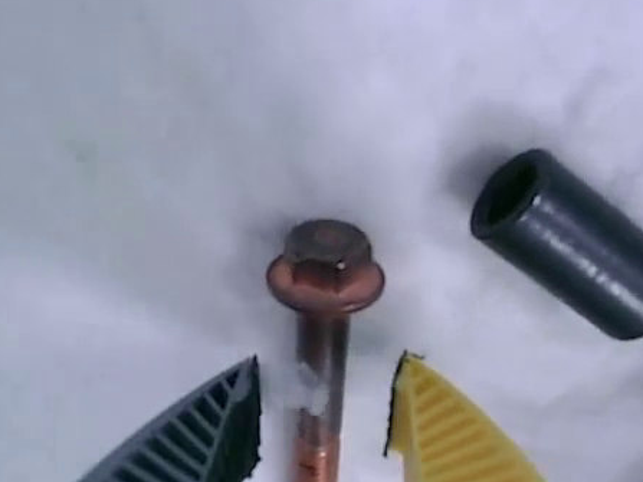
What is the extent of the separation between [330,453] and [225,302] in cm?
3.9

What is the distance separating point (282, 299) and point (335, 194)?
2.0 centimetres

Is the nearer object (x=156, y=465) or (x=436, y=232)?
(x=156, y=465)

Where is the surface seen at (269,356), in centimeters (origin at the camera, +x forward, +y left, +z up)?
(12.9, 1.0, -2.3)

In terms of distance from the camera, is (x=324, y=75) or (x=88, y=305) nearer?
(x=324, y=75)

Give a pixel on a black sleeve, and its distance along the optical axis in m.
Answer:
(580,245), 0.101 m

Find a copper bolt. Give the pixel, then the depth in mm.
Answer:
(322, 364), 118 mm

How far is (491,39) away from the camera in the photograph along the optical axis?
3.91 inches

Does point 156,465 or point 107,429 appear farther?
point 107,429

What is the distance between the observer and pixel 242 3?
9.8 centimetres

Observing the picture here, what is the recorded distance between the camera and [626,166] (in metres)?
0.108

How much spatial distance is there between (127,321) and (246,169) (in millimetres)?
40

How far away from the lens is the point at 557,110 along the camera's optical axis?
0.104 meters

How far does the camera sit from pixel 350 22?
0.325 ft

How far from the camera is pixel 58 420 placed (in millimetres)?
139

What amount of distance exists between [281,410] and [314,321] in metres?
0.032

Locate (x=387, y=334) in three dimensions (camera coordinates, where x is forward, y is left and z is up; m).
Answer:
(0.125, -0.013, -0.018)

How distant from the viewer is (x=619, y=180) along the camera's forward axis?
0.358ft

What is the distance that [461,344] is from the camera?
0.411 ft
